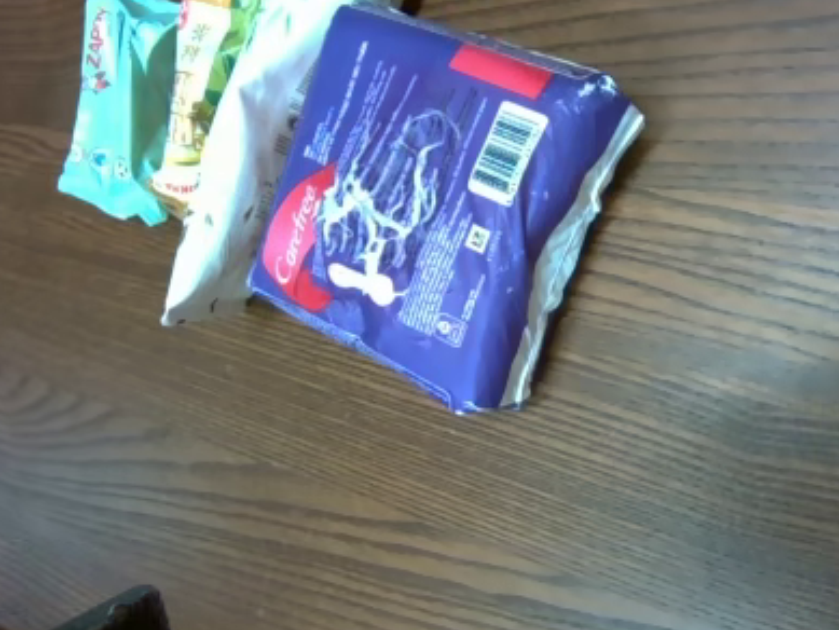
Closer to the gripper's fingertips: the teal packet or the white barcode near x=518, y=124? The white barcode.
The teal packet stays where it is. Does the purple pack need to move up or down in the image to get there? Up.
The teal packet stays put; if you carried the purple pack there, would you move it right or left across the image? Left.
